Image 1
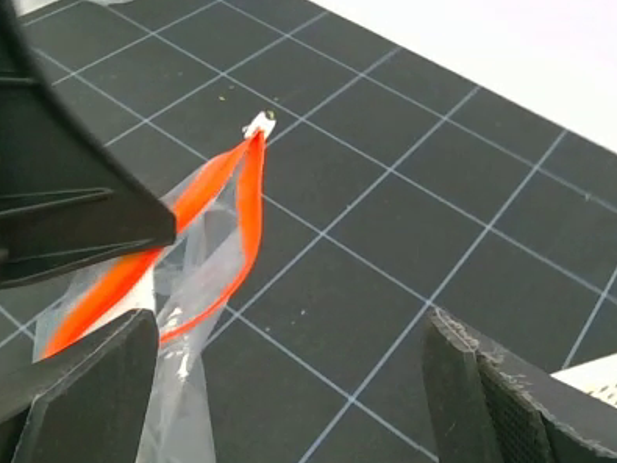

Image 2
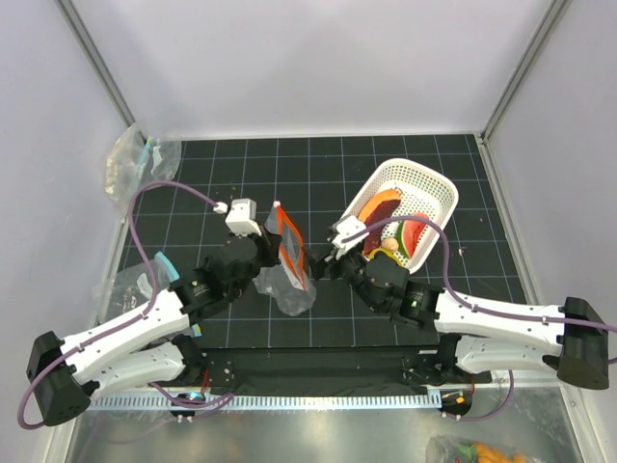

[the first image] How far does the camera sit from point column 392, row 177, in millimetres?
I'd estimate 567 millimetres.

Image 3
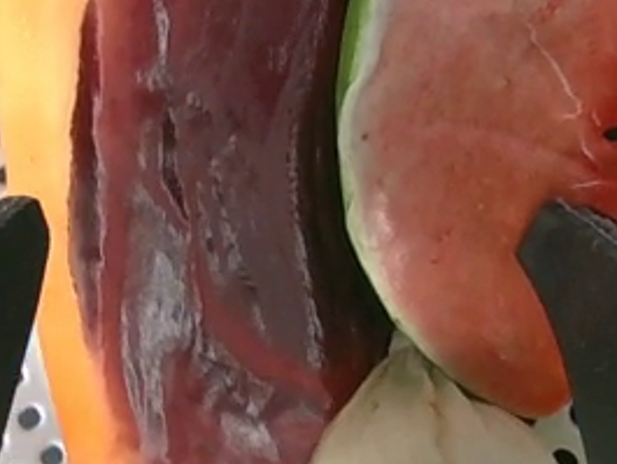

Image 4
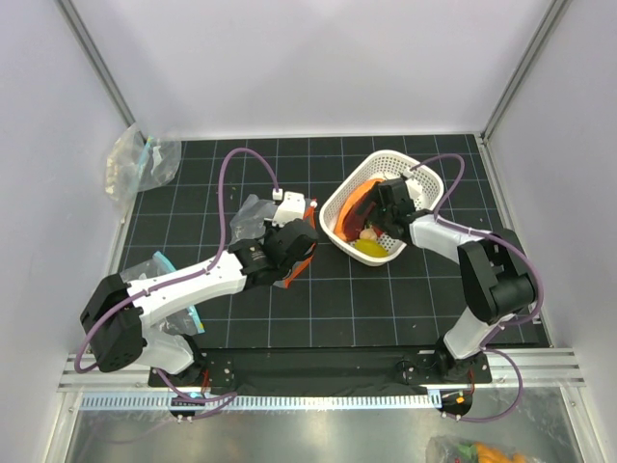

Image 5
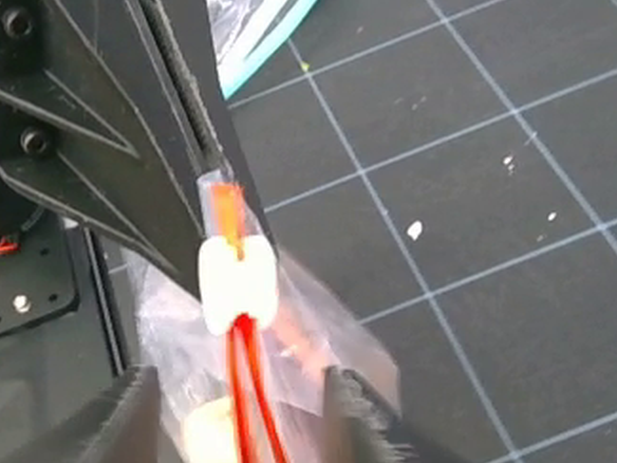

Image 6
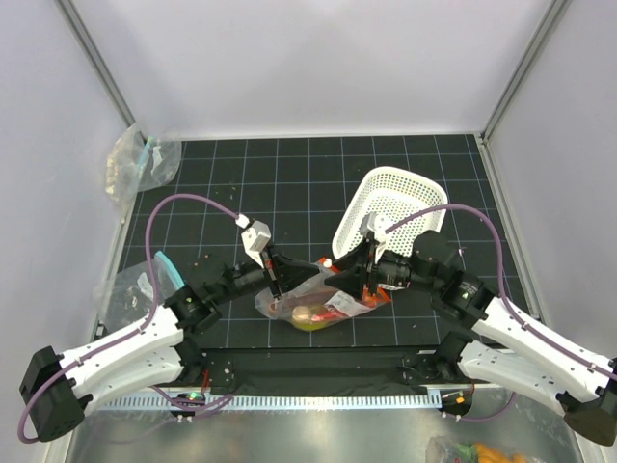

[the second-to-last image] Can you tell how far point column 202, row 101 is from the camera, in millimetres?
Around 155 millimetres.

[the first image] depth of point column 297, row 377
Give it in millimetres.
420 millimetres from the camera.

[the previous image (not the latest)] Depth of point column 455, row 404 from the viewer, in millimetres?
Roughly 396 millimetres from the viewpoint.

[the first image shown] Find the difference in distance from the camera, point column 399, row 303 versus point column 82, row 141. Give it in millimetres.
275 millimetres behind.

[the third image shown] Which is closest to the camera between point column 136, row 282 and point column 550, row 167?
Going with point column 550, row 167.

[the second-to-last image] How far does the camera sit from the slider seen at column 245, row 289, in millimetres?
141 millimetres.

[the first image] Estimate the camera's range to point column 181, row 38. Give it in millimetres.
Depth: 675 millimetres.

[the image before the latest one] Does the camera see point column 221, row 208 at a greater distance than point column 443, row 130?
no

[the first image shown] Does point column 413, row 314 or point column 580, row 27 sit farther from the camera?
Looks like point column 580, row 27.

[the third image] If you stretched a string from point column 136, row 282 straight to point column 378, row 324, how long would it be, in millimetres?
~46 millimetres

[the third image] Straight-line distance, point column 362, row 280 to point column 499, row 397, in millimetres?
The distance is about 31 millimetres.

